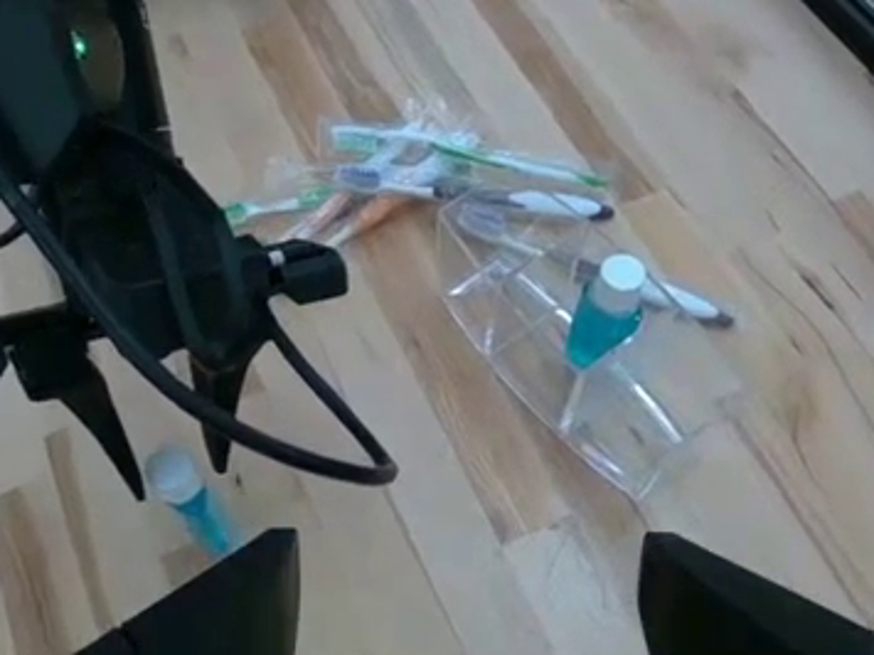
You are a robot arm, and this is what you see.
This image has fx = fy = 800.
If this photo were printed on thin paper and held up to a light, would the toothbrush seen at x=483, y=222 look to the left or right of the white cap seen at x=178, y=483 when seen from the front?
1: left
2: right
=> 2
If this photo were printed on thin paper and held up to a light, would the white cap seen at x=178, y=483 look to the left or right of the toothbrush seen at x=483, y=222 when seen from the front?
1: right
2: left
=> 2
